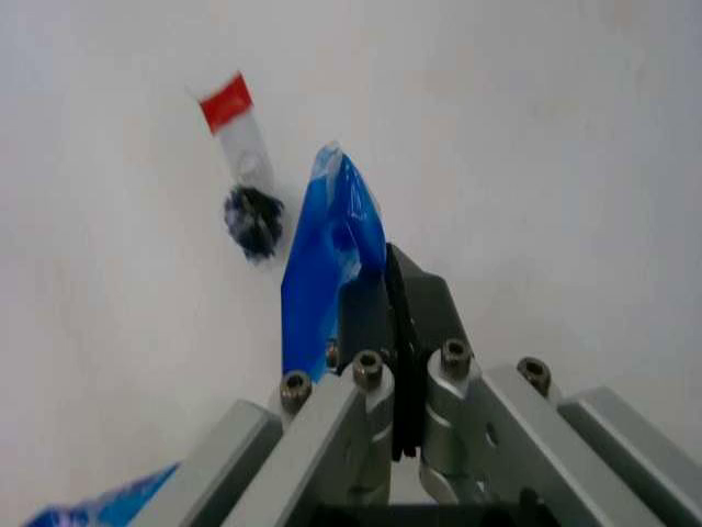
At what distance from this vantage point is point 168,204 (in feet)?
1.184

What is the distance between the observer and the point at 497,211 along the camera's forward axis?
0.303 meters

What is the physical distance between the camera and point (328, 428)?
6.9 cm

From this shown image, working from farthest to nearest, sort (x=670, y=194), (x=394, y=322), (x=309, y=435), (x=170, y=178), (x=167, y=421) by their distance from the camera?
(x=167, y=421) → (x=170, y=178) → (x=670, y=194) → (x=394, y=322) → (x=309, y=435)

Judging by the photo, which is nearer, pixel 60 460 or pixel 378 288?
pixel 378 288

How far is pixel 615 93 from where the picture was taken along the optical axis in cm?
26.3

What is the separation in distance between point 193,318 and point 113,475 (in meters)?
0.274

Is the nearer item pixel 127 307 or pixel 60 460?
pixel 127 307

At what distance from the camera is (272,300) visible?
37.2cm

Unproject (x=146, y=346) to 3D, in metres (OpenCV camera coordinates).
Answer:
(-0.241, 0.072, 0.425)

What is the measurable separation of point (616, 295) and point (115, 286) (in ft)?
1.676

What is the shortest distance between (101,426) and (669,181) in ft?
2.171

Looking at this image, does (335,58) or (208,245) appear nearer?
(335,58)

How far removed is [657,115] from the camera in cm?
26.3

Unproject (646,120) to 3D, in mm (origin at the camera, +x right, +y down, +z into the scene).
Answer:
(226, -83, 265)

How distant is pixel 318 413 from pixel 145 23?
34.5 cm

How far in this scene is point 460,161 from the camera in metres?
0.297

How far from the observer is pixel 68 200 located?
15.08 inches

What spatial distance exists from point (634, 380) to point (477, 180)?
20.6cm

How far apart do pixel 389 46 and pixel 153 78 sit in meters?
0.216

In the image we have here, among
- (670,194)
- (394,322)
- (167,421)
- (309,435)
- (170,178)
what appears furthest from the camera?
(167,421)

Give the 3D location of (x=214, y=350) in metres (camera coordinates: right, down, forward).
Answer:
(-0.151, 0.072, 0.406)

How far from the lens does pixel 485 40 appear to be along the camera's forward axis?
0.879 feet
